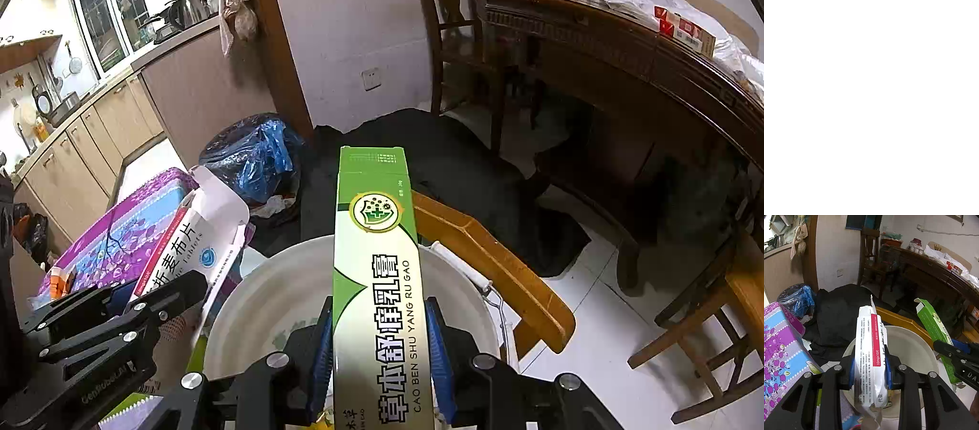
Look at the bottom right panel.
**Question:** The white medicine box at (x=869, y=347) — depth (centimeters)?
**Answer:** Roughly 10 cm.

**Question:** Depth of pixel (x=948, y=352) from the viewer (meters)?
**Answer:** Approximately 0.10 m.

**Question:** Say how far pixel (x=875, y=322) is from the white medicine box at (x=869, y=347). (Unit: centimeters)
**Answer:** Somewhere around 3 cm.

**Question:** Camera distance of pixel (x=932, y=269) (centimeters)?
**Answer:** About 41 cm from the camera.

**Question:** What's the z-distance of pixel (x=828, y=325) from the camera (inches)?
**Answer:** 30 in from the camera.

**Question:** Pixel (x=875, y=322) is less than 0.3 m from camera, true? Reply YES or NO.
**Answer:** YES

